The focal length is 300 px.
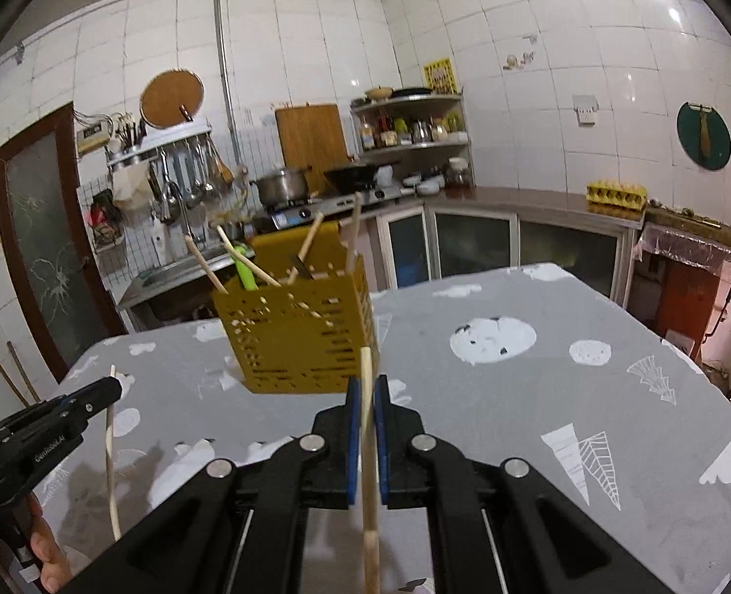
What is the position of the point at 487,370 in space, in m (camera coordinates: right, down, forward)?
(0.133, 0.079, 0.303)

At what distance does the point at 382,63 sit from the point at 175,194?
1769 millimetres

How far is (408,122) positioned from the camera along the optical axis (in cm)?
181.7

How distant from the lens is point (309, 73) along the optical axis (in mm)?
1545

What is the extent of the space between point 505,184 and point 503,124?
0.40 meters

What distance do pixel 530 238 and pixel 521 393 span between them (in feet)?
3.70

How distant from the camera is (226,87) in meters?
1.28

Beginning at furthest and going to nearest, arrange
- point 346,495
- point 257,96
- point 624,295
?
point 257,96, point 624,295, point 346,495

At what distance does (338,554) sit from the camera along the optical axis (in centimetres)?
15.2

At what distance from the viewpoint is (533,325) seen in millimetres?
358

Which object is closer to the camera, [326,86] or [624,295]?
[624,295]

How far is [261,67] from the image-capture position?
53.61 inches

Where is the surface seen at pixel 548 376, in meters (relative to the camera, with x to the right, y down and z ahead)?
(0.194, 0.083, 0.270)

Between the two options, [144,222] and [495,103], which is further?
[495,103]

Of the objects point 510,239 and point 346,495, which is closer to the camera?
point 346,495

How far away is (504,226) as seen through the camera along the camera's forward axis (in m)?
1.24

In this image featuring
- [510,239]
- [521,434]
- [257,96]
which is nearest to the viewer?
[521,434]

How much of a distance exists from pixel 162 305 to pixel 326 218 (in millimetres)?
815

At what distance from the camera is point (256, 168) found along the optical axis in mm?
1549

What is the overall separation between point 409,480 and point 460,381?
25.3 cm

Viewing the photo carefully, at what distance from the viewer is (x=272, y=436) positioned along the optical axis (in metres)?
0.27

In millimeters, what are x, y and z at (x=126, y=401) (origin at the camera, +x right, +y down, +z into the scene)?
(-365, 156, 330)

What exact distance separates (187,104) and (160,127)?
0.20m
